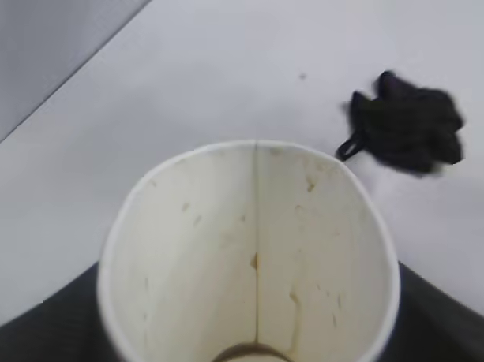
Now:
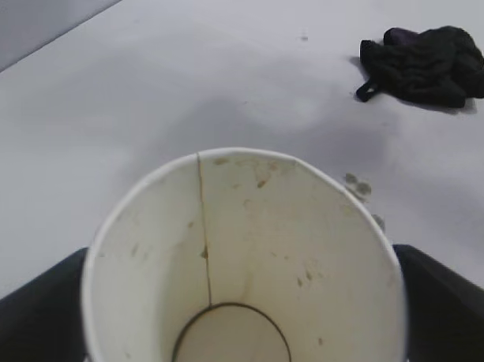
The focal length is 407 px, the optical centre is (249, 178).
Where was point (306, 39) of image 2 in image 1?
[305, 77]
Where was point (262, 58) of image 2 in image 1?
[254, 103]
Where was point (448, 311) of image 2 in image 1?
on the gripper
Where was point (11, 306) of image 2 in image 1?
on the gripper
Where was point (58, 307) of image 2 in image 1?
on the gripper
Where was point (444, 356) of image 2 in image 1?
on the gripper
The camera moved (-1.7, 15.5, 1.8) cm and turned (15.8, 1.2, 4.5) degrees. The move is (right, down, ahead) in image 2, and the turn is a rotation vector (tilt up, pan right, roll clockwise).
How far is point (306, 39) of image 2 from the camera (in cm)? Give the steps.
Match in image 1: (305, 77)
Lens distortion: small
Corrected for the turn = (305, 77) rotated by (-15.8, -1.2, -4.5) degrees = (291, 188)
Shift in y = 188 - 39 = 149 px
Pixels from centre = 188 - 178 = 10 px
Depth = (focal length * move down - pixels from centre * move ahead) / shift = (407 * 15.5 - 10 * 1.8) / 149 = (6308.5 - 18) / 149 = 6290.5 / 149 = 42.2 cm
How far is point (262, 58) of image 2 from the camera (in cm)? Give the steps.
Match in image 1: (254, 103)
Lens distortion: small
Corrected for the turn = (254, 103) rotated by (-15.8, -1.2, -4.5) degrees = (244, 216)
Shift in y = 216 - 58 = 158 px
Pixels from centre = 216 - 178 = 38 px
Depth = (focal length * move down - pixels from centre * move ahead) / shift = (407 * 15.5 - 38 * 1.8) / 158 = (6308.5 - 68.4) / 158 = 6240.1 / 158 = 39.5 cm
